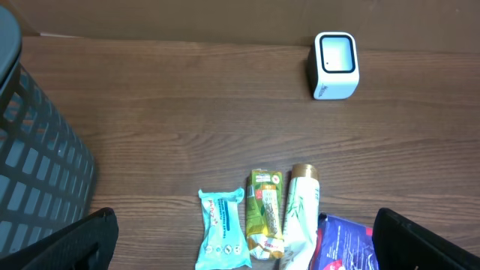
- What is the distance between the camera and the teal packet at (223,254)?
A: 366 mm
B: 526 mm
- A: 366 mm
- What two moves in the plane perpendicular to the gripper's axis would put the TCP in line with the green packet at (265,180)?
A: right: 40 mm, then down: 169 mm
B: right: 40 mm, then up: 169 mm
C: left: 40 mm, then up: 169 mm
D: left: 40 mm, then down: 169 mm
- A: right: 40 mm, then down: 169 mm
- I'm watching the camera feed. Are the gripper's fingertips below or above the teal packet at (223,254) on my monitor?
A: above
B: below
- A: above
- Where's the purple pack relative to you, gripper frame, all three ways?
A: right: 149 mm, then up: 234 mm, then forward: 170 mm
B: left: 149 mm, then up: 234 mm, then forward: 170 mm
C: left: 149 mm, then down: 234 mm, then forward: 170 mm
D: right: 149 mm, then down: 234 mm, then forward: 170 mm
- D: right: 149 mm, then down: 234 mm, then forward: 170 mm
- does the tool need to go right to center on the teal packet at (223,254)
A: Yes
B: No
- B: No
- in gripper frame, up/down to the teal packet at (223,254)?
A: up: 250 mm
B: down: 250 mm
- B: down: 250 mm
